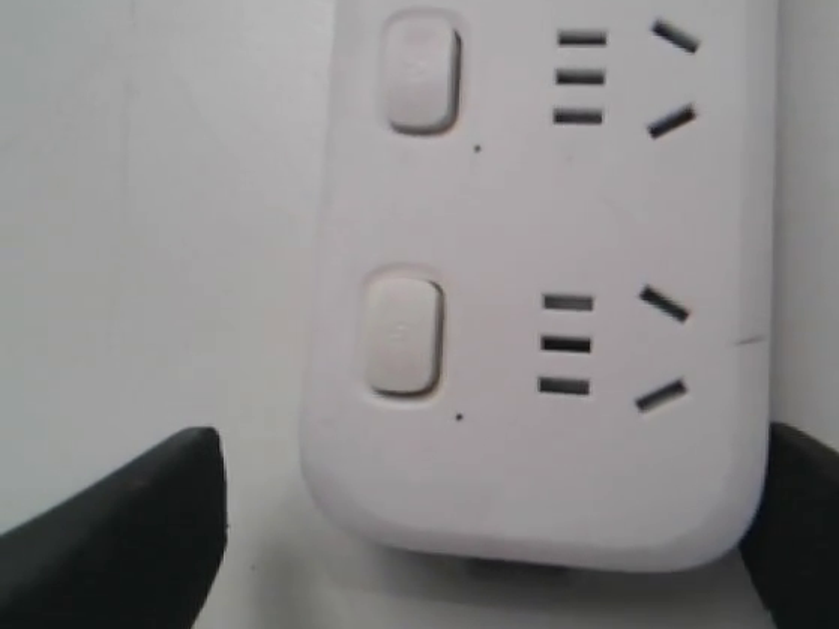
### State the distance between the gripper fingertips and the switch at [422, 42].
The switch at [422, 42] is located 0.076 meters from the end effector's fingertips.

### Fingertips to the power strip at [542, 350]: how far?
The power strip is located 0.028 meters from the end effector's fingertips.

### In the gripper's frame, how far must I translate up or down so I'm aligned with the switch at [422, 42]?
The up/down move of the end effector in its own frame that lines it up with the switch at [422, 42] is 0.070 meters up.

